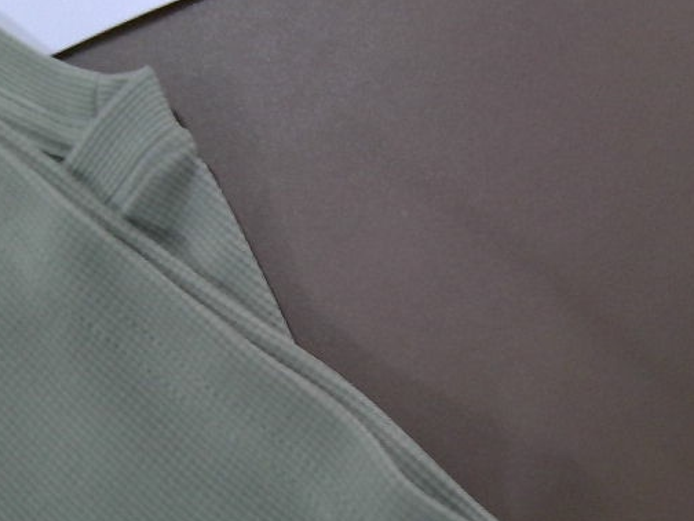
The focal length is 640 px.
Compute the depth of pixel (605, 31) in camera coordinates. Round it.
17 centimetres
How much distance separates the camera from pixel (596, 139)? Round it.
16 centimetres
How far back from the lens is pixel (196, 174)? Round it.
17 centimetres
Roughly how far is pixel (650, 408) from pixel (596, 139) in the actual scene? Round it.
7 centimetres
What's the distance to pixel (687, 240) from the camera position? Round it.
16 centimetres
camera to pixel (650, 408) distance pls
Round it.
15 centimetres
